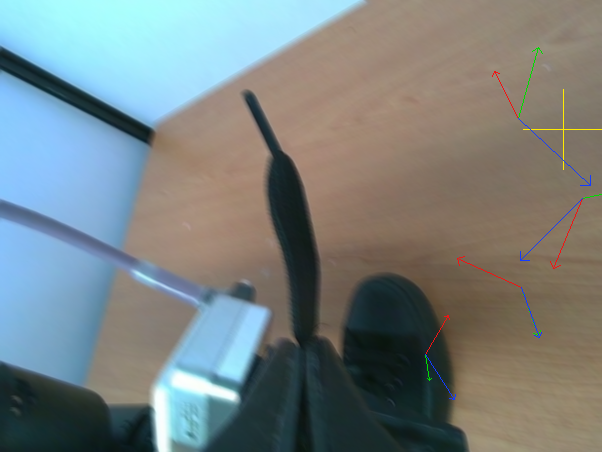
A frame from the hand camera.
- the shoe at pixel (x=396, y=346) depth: 30 centimetres
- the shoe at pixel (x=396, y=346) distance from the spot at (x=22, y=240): 70 centimetres
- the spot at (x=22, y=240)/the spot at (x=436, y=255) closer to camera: The spot at (x=436, y=255)
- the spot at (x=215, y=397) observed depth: 12 centimetres
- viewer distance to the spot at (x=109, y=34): 62 centimetres
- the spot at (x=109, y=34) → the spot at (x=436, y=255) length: 63 centimetres
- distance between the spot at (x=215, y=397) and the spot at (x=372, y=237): 29 centimetres
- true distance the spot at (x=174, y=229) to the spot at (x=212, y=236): 11 centimetres
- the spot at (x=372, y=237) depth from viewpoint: 39 centimetres
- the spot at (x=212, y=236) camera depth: 58 centimetres
